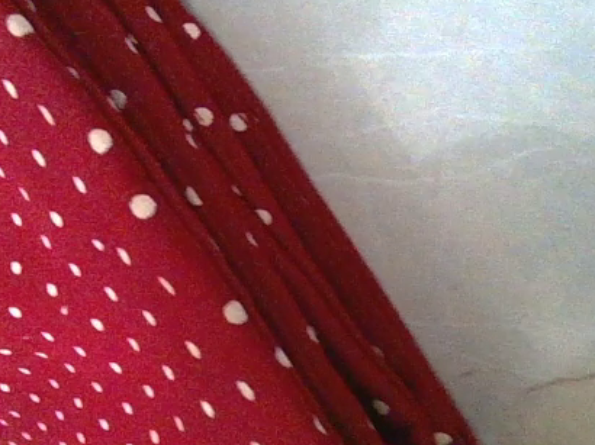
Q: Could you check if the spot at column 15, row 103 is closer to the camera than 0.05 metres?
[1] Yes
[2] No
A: [2] No
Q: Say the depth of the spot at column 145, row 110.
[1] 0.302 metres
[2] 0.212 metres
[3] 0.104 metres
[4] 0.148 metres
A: [3] 0.104 metres
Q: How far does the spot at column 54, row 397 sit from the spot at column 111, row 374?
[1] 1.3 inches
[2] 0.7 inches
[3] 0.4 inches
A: [1] 1.3 inches
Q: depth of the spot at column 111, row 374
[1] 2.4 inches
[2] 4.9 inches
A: [2] 4.9 inches
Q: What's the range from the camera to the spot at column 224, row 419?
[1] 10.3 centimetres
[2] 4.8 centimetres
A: [1] 10.3 centimetres
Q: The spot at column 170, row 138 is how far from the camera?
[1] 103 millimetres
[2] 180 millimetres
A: [1] 103 millimetres
